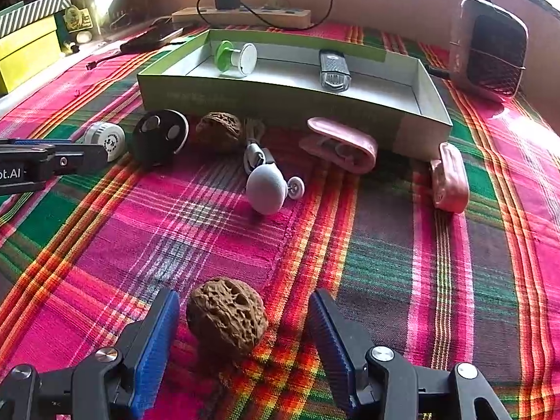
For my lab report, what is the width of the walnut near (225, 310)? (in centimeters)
3.1 centimeters
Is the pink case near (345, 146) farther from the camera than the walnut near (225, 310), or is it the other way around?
the pink case
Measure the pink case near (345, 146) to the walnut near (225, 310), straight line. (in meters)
0.126 meters
